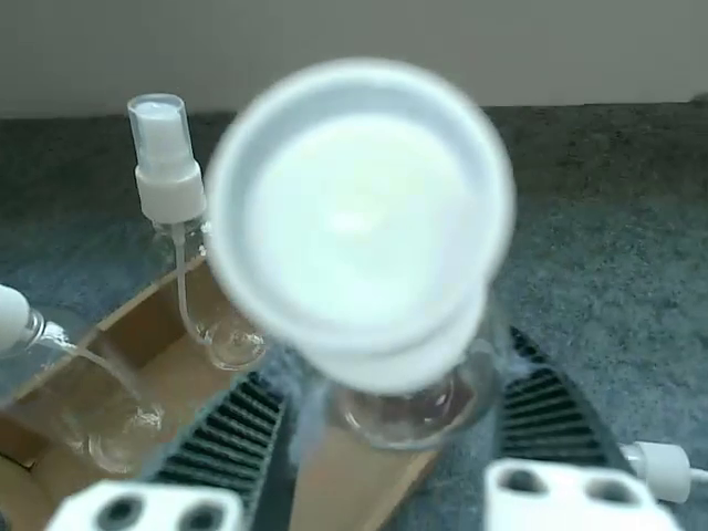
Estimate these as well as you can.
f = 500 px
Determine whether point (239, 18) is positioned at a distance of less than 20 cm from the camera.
no

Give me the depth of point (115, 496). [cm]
approx. 7.3 cm

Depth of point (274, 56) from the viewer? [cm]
approx. 36.8 cm

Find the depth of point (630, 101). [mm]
approx. 375 mm

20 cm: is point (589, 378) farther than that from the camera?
yes

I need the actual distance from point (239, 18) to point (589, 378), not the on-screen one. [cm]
approx. 31.5 cm

